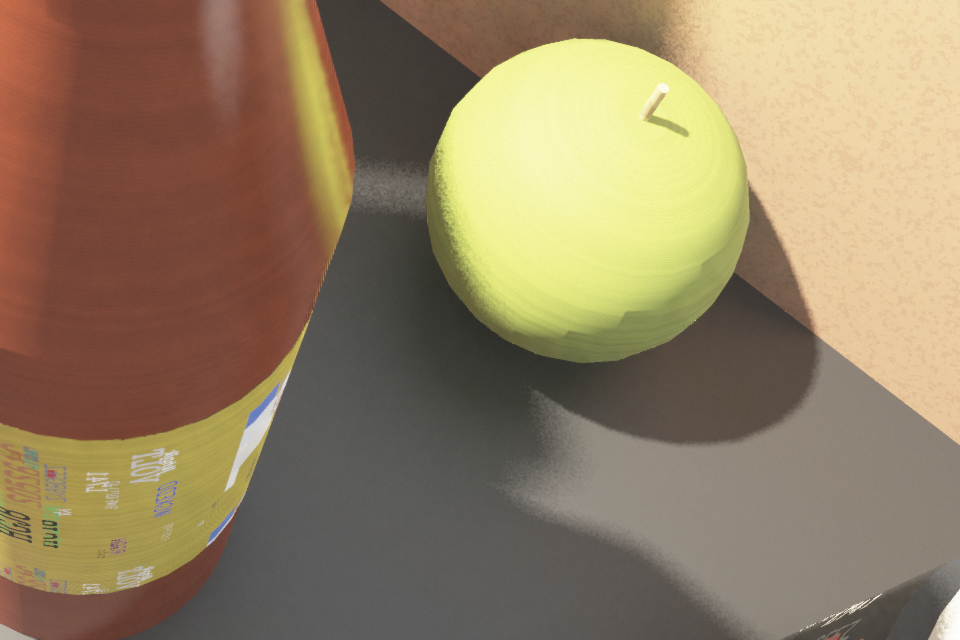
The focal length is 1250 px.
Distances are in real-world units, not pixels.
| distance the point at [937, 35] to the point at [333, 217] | 16.5cm |
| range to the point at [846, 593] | 30.9cm |
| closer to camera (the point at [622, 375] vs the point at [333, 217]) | The point at [333, 217] |
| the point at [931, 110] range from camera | 27.3cm |
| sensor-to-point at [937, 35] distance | 26.0cm |
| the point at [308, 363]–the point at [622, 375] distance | 8.0cm |
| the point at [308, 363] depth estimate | 29.6cm |
